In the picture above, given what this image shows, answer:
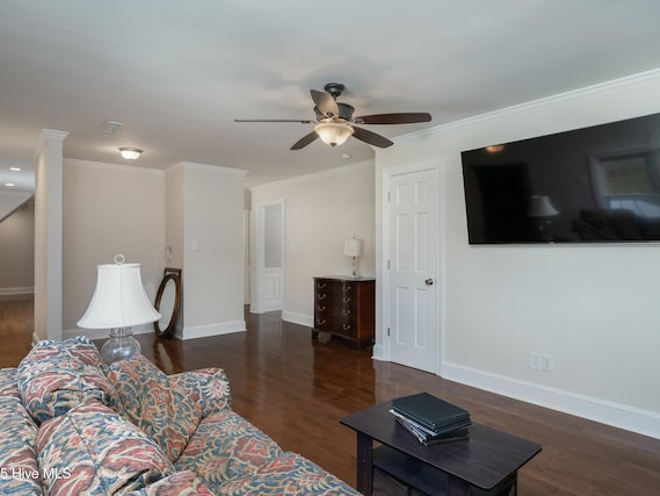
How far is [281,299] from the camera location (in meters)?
7.90

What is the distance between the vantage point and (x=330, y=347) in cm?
500

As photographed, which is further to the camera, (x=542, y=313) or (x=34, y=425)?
(x=542, y=313)

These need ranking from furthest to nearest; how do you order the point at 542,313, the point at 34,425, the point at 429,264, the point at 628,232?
the point at 429,264 → the point at 542,313 → the point at 628,232 → the point at 34,425

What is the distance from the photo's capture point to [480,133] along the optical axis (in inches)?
141

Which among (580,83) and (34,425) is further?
(580,83)

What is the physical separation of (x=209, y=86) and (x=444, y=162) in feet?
7.36

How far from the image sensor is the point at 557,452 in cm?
243

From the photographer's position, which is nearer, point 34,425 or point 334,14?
point 34,425

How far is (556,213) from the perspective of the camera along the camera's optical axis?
3.05 metres

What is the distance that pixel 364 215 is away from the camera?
5583 millimetres

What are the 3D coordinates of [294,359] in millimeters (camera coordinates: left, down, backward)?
(402, 1251, -4468)

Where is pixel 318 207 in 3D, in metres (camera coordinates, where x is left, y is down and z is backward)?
(0.18, -0.65, -6.33)

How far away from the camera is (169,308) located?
5.75 metres

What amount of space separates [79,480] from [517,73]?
3103 millimetres

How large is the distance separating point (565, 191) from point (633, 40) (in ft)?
3.42

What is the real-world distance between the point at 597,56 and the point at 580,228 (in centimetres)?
117

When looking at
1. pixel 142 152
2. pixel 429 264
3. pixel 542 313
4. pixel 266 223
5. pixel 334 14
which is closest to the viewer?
pixel 334 14

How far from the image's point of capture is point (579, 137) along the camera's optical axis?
2.88 meters

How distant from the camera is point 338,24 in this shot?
2.13 metres

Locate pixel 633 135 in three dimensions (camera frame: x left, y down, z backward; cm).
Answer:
(-205, -76, -265)

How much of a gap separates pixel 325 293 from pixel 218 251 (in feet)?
5.65

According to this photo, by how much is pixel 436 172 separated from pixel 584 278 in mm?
1611
